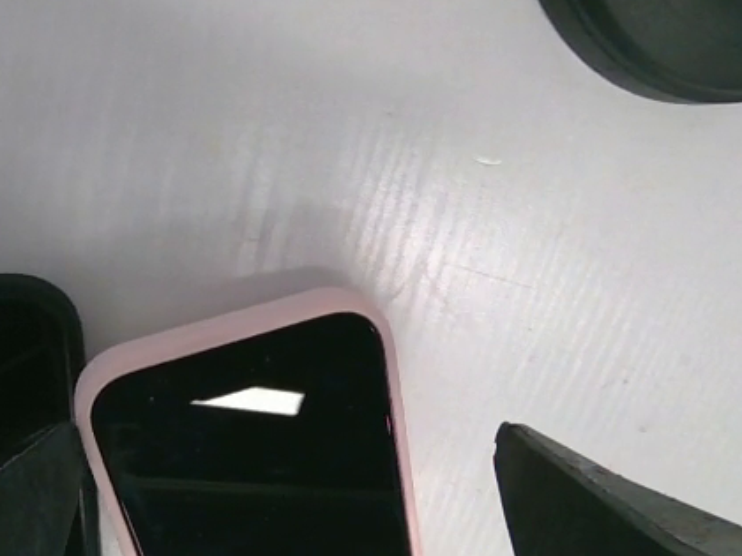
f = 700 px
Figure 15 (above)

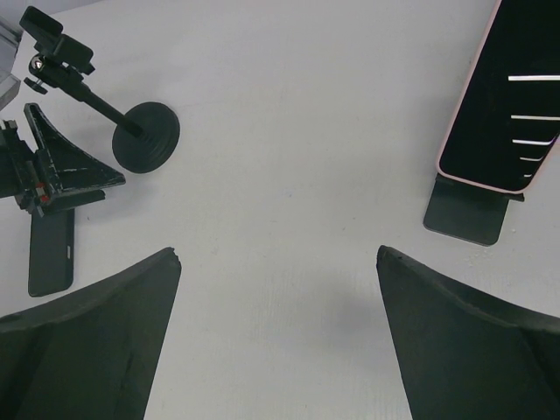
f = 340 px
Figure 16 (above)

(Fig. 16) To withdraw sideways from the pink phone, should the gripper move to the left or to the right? Left.
